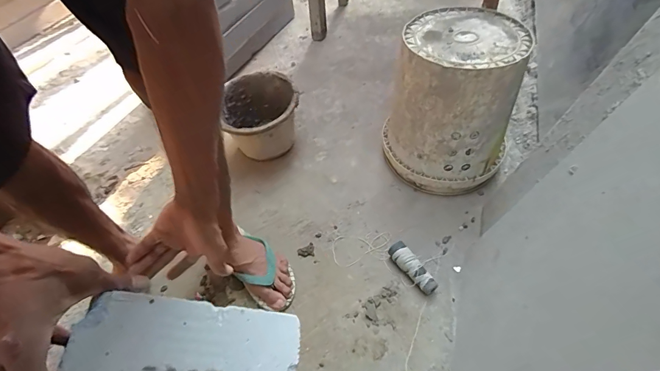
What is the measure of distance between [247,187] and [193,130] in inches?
21.68

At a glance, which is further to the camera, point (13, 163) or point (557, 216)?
point (557, 216)

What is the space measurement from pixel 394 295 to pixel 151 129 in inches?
35.66

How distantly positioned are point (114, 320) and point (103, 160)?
2.956 feet

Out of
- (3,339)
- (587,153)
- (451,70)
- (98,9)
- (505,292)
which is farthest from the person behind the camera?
(451,70)

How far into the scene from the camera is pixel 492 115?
2.588ft

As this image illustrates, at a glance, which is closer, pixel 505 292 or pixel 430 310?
pixel 505 292

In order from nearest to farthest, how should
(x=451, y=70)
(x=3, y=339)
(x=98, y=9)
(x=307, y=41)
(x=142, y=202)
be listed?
(x=3, y=339) → (x=98, y=9) → (x=451, y=70) → (x=142, y=202) → (x=307, y=41)

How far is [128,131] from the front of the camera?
114.7cm

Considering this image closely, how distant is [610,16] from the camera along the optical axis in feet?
2.321

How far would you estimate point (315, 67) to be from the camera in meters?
1.348

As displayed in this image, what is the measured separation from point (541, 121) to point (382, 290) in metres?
0.667

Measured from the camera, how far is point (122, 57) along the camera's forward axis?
46.4cm

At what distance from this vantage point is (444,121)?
775mm

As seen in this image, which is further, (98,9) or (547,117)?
(547,117)

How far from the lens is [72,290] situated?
0.997ft

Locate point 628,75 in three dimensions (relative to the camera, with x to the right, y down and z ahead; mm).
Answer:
(422, -156, 516)

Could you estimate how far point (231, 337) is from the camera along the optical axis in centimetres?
34.7

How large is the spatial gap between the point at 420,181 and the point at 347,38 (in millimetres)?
838

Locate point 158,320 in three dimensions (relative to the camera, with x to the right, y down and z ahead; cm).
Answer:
(-15.5, 12.2, 33.0)

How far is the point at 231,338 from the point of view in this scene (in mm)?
346

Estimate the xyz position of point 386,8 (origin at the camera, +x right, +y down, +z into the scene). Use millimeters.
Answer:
(256, -797, 1637)

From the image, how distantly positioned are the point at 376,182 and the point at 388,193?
50mm
